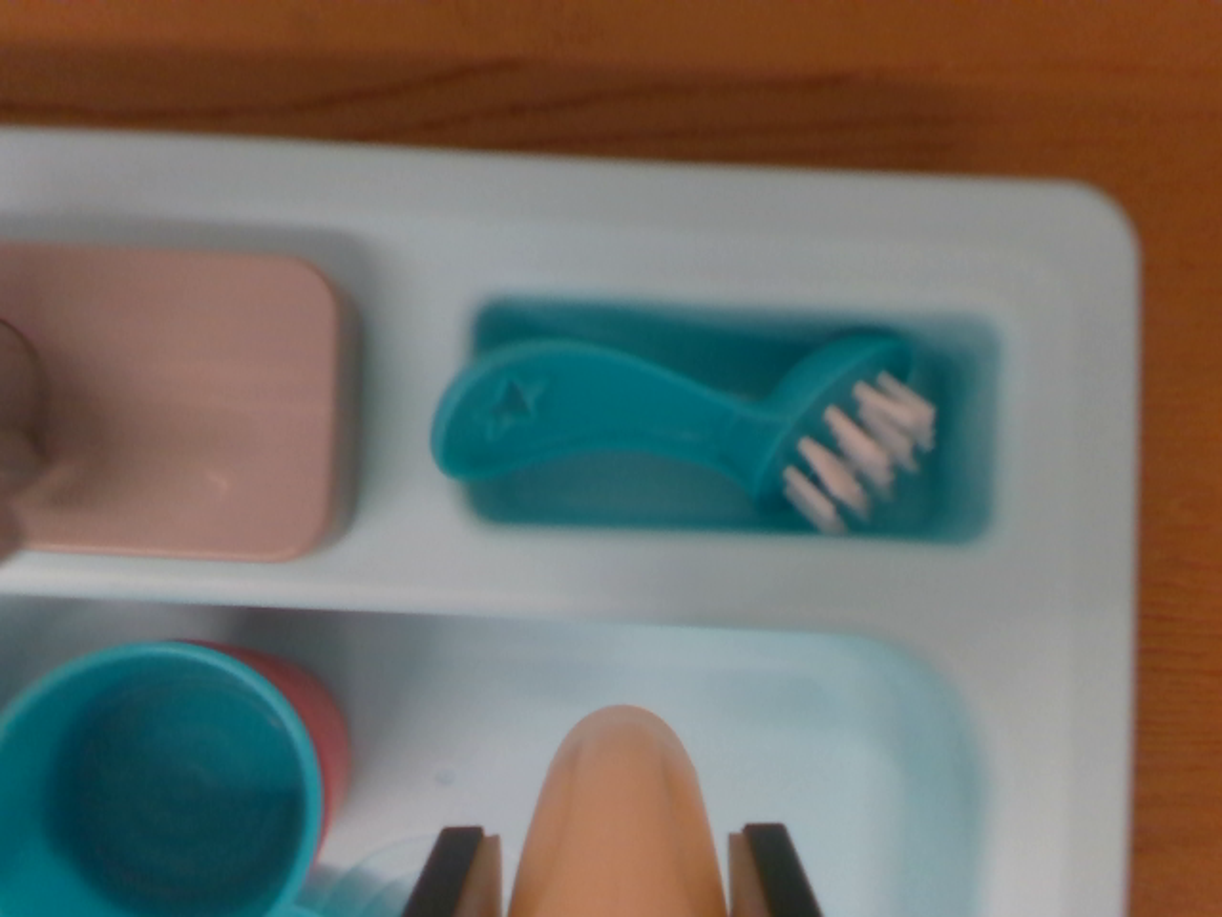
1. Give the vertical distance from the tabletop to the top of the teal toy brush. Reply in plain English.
The top of the teal toy brush is 113 mm above the tabletop.
